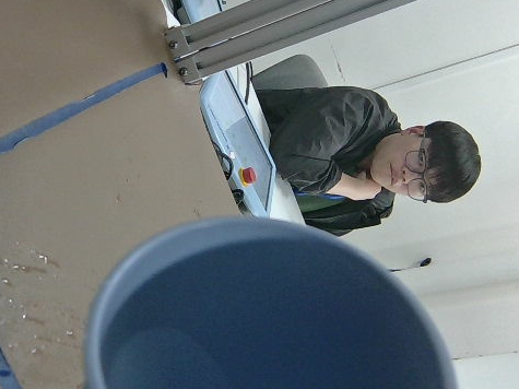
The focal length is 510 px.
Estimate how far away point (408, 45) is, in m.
2.321
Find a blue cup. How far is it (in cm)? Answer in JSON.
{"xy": [240, 302], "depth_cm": 16.7}
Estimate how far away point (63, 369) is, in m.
0.298
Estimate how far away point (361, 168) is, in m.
1.330
